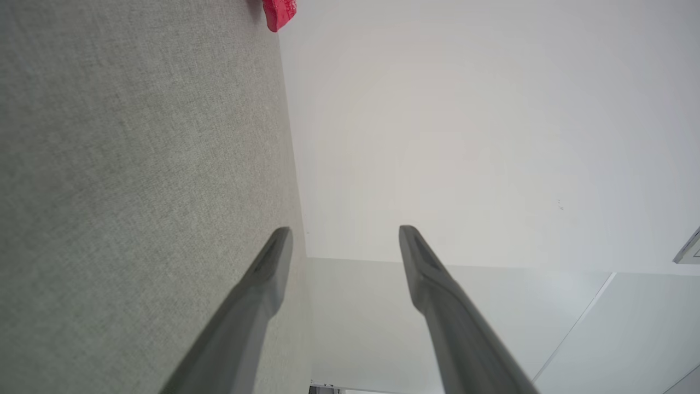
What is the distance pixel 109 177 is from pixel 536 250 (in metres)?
0.850

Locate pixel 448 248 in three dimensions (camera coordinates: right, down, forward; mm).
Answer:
(278, 166, 745)

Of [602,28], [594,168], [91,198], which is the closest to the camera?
[91,198]

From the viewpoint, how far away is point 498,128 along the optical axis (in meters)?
0.554

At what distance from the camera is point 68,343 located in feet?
0.378

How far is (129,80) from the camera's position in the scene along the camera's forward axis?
14.0cm

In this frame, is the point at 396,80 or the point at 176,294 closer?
the point at 176,294

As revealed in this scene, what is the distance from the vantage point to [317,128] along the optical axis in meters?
0.630

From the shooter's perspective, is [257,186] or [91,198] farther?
[257,186]

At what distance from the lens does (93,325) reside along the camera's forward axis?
12.6cm

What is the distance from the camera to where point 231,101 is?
235 millimetres

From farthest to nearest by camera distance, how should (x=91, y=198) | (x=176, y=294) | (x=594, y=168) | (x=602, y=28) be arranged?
(x=594, y=168)
(x=602, y=28)
(x=176, y=294)
(x=91, y=198)

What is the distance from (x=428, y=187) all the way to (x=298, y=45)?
0.427 meters

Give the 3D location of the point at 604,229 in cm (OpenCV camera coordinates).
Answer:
(62.5, 10.0, 63.3)

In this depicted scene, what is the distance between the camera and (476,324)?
6.1cm

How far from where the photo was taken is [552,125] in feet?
1.752

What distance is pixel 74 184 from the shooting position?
11.6 centimetres

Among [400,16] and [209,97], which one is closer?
[209,97]

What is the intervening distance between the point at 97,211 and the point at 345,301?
3.102ft

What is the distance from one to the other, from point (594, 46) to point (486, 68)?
18.4 cm

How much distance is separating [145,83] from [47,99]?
5.2 centimetres

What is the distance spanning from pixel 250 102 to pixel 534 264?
0.798 metres

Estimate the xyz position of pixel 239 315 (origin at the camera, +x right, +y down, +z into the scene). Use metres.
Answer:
(-0.026, 0.030, 0.064)
